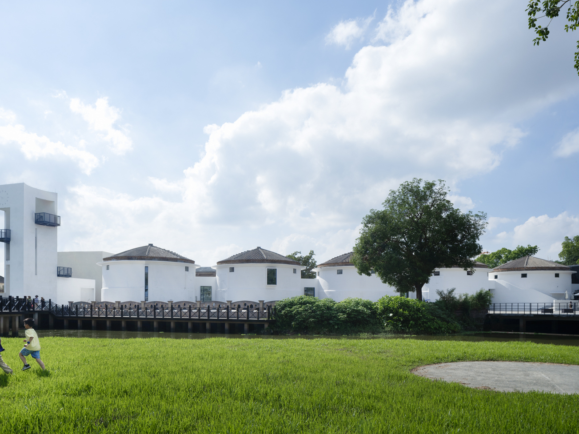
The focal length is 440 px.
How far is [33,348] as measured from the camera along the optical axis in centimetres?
945

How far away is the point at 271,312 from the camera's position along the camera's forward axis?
31.8m

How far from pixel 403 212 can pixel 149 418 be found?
101 ft

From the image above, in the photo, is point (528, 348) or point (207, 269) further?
point (207, 269)

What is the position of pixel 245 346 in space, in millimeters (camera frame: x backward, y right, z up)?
(-15990, -1619, -4722)

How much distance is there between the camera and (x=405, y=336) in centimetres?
2779

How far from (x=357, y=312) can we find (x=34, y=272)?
28.5 metres

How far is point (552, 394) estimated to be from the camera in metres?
7.81

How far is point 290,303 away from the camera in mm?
32271

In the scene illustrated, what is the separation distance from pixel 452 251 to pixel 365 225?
6.92 meters

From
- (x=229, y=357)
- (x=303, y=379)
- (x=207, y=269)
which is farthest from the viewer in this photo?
(x=207, y=269)

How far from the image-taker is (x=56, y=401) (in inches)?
269

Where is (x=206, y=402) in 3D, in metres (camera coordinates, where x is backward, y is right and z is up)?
(-7.00, -1.33, -2.97)

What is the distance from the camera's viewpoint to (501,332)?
112 feet

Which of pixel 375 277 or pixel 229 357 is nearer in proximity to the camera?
pixel 229 357

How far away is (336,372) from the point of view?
9.91 meters

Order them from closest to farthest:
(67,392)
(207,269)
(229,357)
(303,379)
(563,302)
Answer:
(67,392) < (303,379) < (229,357) < (563,302) < (207,269)

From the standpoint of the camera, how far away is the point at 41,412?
636 centimetres

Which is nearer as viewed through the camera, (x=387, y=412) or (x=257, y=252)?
(x=387, y=412)

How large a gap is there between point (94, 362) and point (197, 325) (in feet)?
73.4

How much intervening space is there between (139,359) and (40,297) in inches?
1296

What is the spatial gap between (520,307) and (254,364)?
37907 millimetres

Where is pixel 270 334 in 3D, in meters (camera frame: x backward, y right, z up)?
(-29.98, -1.30, -8.03)
